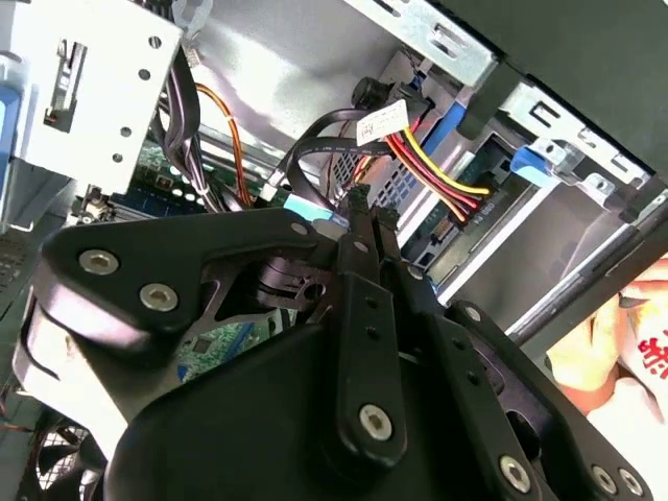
**Question:** Along the viewing direction, how far away is pixel (358, 105) (millimeters)?
**Answer:** 261 millimeters

**Question:** How far from the camera would you say pixel (197, 243) is (millimeters)?
**Answer:** 87 millimeters

**Question:** Quick one: depth of pixel (439, 146) (millimeters)?
**Answer:** 194 millimeters

**Question:** How much farther off is pixel (629, 434) than pixel (86, 402) (millimeters)?
**Answer:** 540 millimeters

**Question:** What's the distance to pixel (243, 239) from the camera position (millimeters)?
**Answer:** 97 millimeters

**Question:** how far away is pixel (532, 266) from the camera in this shot
I need it in millimeters.
**Answer:** 240 millimeters

**Question:** Estimate the real-world distance between pixel (243, 239) and pixel (629, 434). I need it in millimeters.
**Answer:** 744 millimeters

